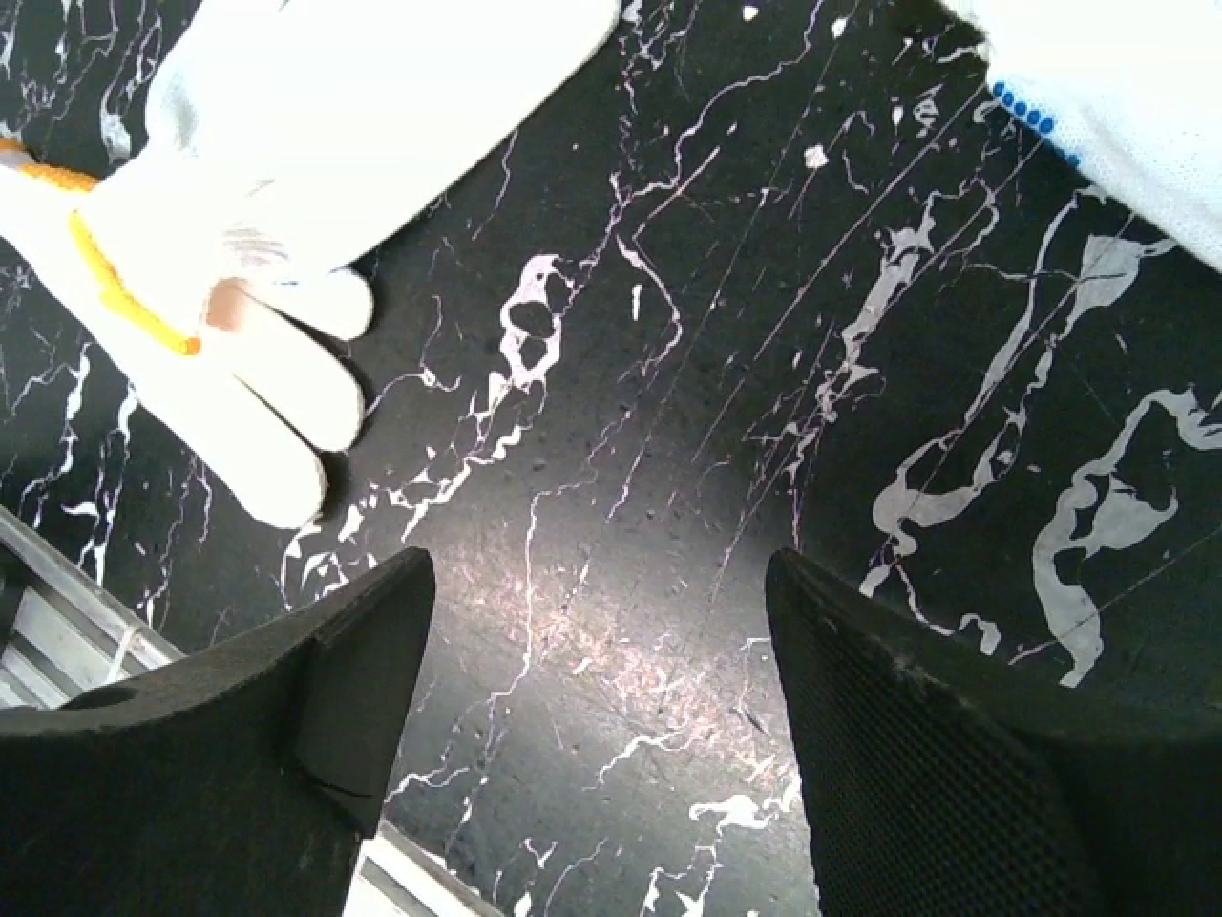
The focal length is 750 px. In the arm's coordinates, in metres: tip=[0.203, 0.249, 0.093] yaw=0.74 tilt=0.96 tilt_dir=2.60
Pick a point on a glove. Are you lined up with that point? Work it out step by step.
Glove: at (1114, 81)
Where the gripper would land, going straight down: (704, 544)
Error right in the picture ≈ 0.103 m
Error up in the picture ≈ 0.111 m
Picture right, in the arm's axes = (cos(yaw), sin(yaw)) = (cos(0.74), sin(0.74)) = (0.738, 0.674)
Picture up, in the arm's axes = (-sin(yaw), cos(yaw)) = (-0.674, 0.738)
Move = error right × picture right + error up × picture up = 0.103 × (0.738, 0.674) + 0.111 × (-0.674, 0.738) = (0.001, 0.151) m
New position = tip + move = (0.203, 0.249) + (0.001, 0.151) = (0.204, 0.400) m
Length of the move = √(0.001² + 0.151²) = 0.151 m
Lined up (within 0.02 m)? 0.151 ≥ 0.02, so no
